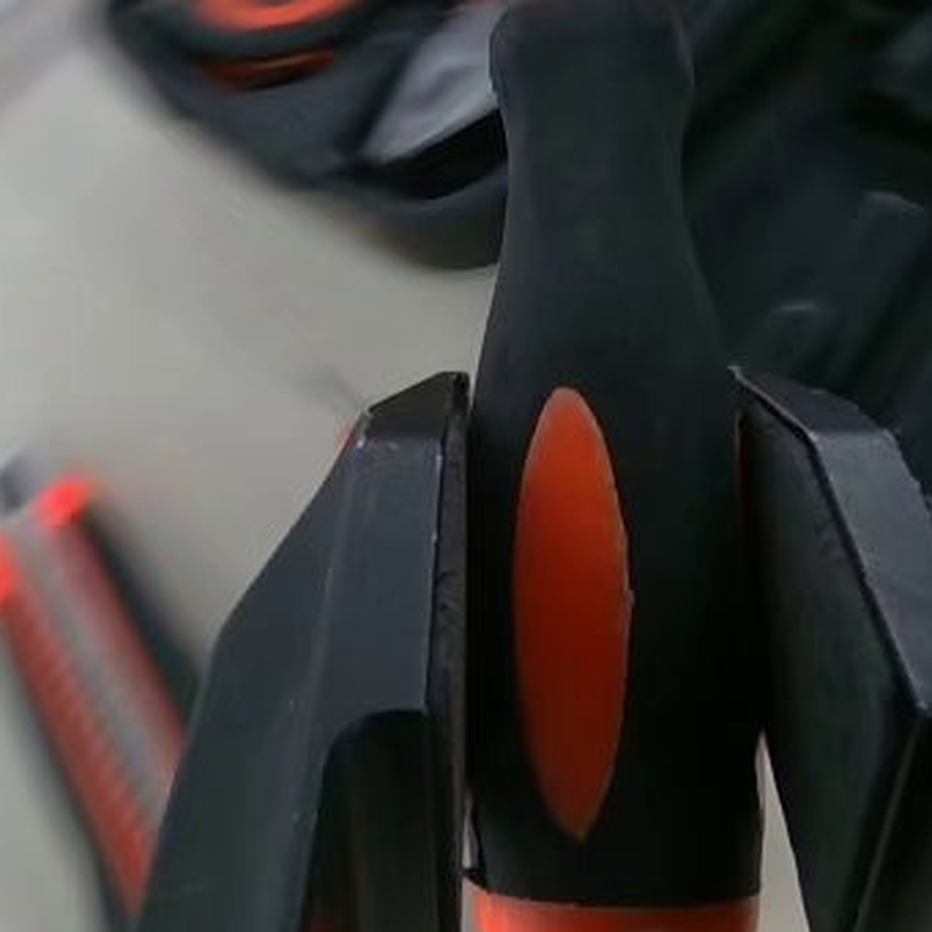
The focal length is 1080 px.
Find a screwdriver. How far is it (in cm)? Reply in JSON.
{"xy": [608, 629], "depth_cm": 7.3}
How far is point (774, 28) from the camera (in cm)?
22.1
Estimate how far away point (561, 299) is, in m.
0.083
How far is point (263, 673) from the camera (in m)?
0.061
